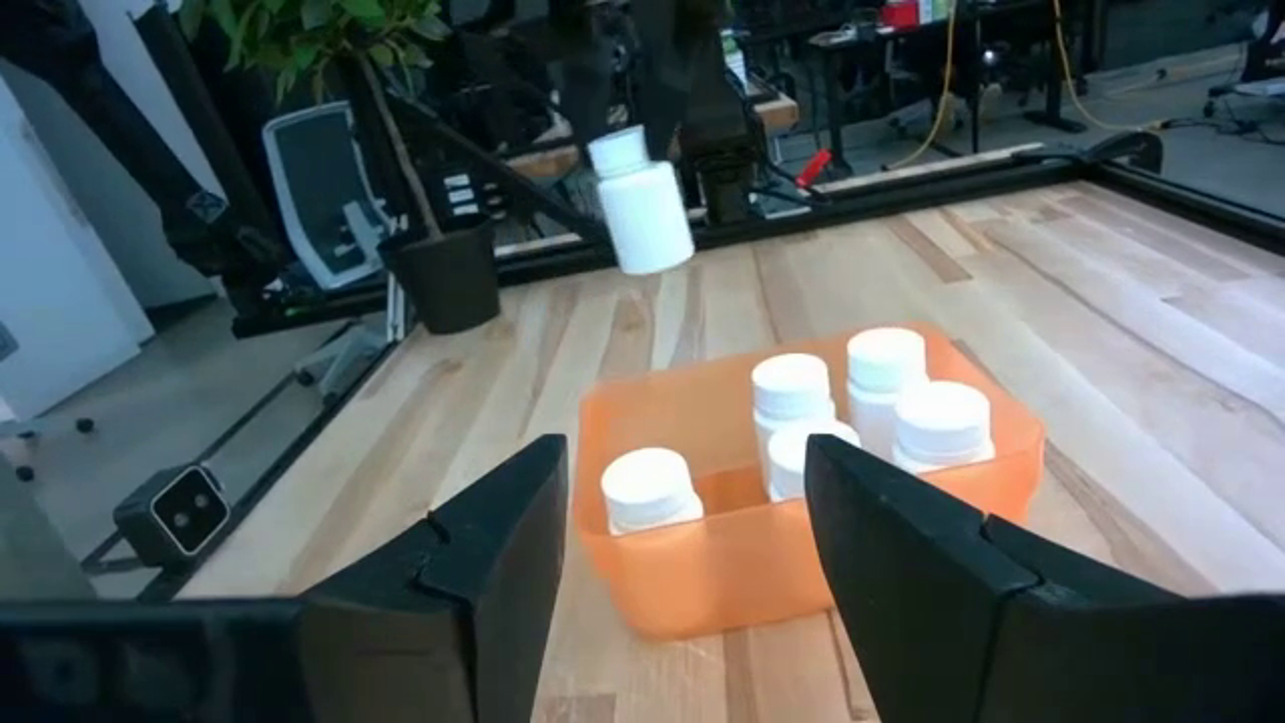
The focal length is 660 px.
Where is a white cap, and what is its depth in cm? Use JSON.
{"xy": [886, 350], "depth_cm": 27.8}
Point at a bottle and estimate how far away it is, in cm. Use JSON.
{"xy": [639, 197], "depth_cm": 32.5}
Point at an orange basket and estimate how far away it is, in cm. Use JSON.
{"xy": [715, 573], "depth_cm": 25.4}
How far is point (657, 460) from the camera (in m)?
0.270
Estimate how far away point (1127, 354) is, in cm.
39.0
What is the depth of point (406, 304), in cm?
70.4
